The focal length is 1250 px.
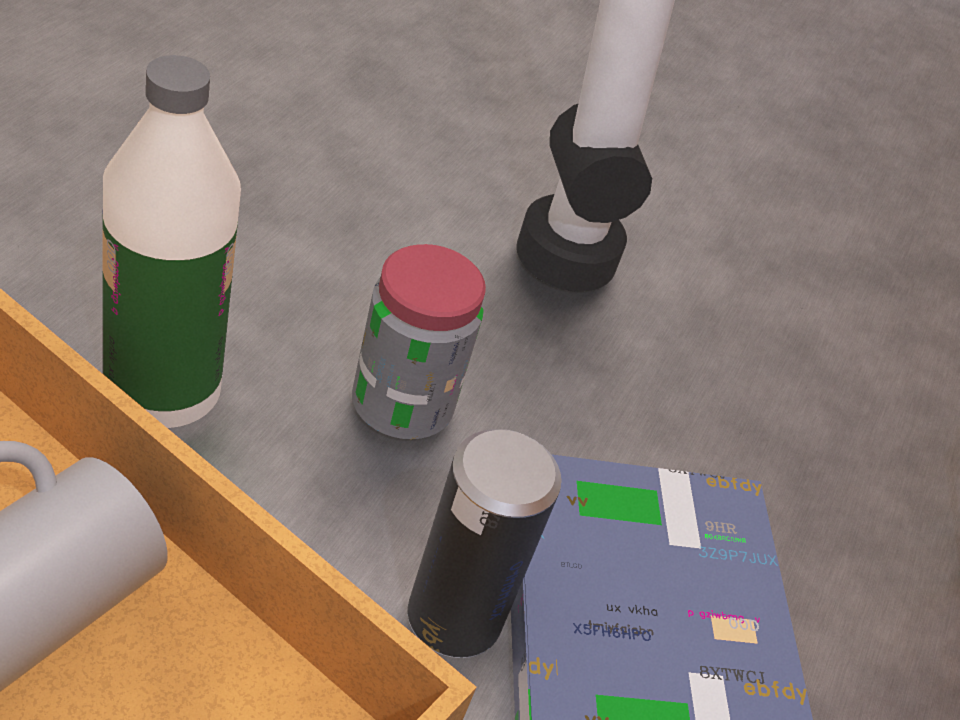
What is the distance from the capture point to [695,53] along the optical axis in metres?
1.173

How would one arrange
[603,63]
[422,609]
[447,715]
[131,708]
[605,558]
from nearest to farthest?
1. [447,715]
2. [131,708]
3. [422,609]
4. [605,558]
5. [603,63]

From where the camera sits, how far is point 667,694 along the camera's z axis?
64.8 centimetres

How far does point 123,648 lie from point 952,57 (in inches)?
40.63

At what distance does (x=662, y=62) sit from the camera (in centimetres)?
114.9

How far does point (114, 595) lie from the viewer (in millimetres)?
609

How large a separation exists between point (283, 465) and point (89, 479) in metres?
0.144

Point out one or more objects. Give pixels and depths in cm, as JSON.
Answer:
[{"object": "jar", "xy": [418, 341], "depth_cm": 70.3}, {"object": "bottle", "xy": [169, 250], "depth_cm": 63.8}]

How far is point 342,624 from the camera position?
0.607m

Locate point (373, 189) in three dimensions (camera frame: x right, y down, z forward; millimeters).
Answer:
(-79, -127, 931)

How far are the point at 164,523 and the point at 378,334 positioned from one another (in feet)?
0.516

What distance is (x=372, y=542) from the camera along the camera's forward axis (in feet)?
2.334

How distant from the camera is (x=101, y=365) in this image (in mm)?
759

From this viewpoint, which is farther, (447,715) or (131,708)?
(131,708)

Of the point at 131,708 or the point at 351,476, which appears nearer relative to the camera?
the point at 131,708

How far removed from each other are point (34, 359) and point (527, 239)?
0.357m

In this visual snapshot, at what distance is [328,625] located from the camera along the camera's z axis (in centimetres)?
61.6

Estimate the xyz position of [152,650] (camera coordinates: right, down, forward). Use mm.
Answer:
(-165, 147, 633)
